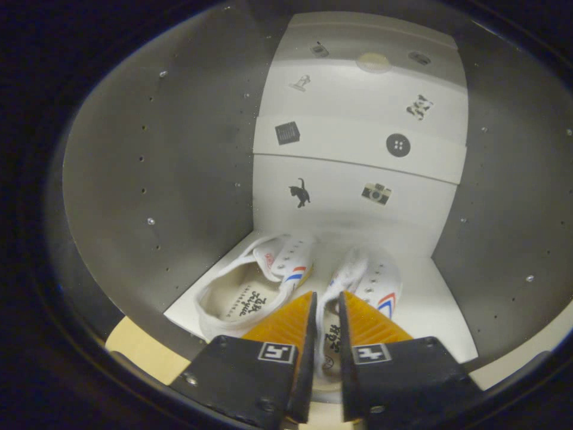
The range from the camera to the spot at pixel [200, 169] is 210 mm.
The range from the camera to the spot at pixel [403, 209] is 262 mm.
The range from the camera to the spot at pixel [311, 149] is 277 mm.
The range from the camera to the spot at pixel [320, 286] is 218 mm.
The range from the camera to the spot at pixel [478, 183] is 156 mm.
